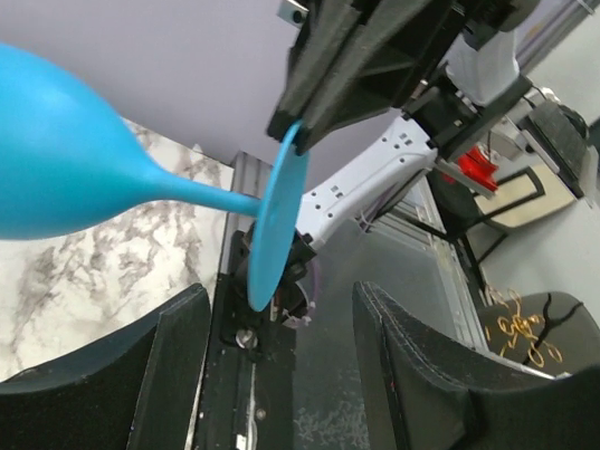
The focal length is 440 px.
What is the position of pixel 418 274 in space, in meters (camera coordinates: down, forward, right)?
(0.104, 0.922, 0.250)

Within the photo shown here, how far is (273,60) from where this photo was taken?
710 mm

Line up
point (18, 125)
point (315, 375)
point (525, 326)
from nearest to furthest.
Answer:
point (18, 125) < point (315, 375) < point (525, 326)

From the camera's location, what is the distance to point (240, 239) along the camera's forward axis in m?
0.686

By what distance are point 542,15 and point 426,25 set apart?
23.88 inches

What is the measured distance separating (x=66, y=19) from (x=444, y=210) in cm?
142.9

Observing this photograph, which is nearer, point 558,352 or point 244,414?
point 244,414

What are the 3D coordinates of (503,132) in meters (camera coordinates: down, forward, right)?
(-0.173, 0.819, 0.381)

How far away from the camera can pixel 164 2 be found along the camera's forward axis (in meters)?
0.646

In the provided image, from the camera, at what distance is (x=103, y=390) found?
0.066 m

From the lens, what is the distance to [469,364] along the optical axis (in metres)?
0.077

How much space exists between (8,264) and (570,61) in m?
2.984

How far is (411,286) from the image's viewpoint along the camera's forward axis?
34.64 inches

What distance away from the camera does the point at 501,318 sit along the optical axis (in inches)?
49.09

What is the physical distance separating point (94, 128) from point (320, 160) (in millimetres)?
698

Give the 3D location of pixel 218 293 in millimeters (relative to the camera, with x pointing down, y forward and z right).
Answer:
(94, 600, -112)

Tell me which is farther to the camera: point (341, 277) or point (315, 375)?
point (341, 277)

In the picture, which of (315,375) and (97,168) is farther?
(315,375)

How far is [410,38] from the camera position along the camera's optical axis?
0.617 ft

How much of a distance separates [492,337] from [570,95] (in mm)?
1952

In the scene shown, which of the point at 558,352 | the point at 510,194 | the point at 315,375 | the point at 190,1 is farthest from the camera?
the point at 510,194

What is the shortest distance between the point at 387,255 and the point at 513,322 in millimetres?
554

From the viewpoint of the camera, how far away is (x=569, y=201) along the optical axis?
7.708ft
